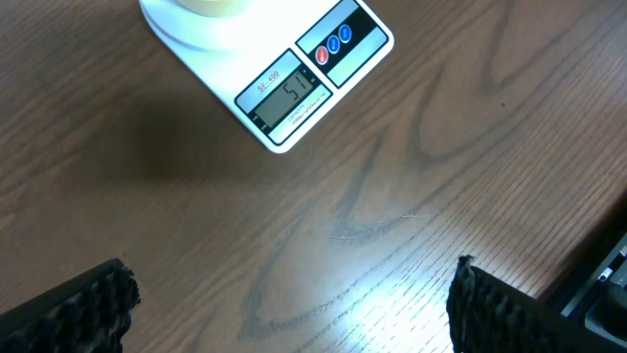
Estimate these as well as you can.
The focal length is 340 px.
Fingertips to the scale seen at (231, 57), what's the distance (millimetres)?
236

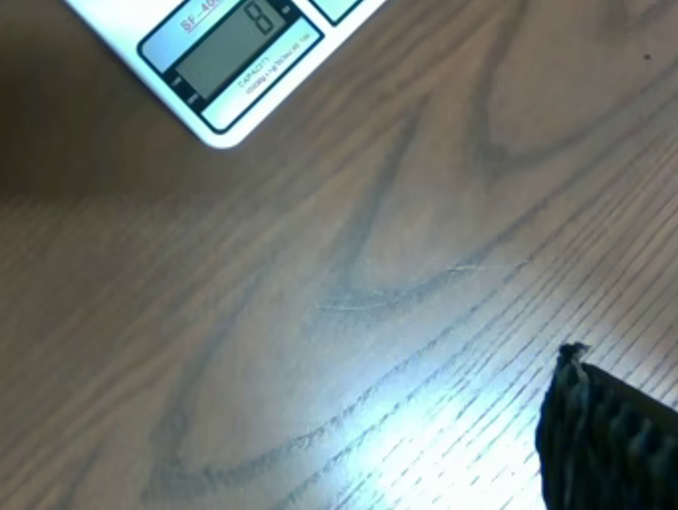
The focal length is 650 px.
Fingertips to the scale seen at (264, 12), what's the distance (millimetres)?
223

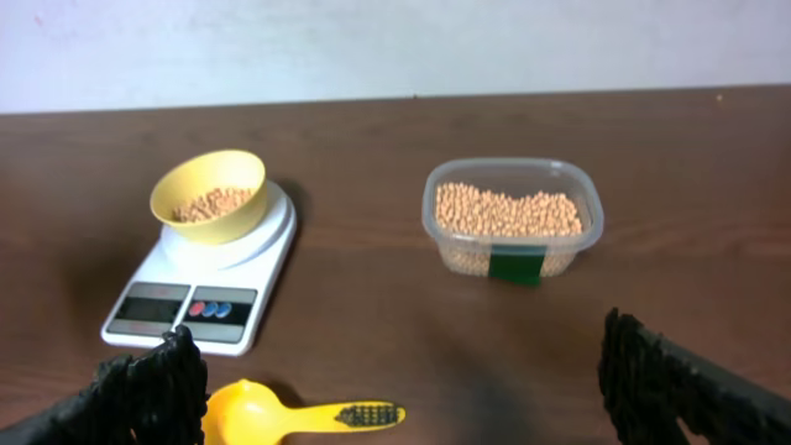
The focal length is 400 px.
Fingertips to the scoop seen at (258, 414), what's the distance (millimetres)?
263

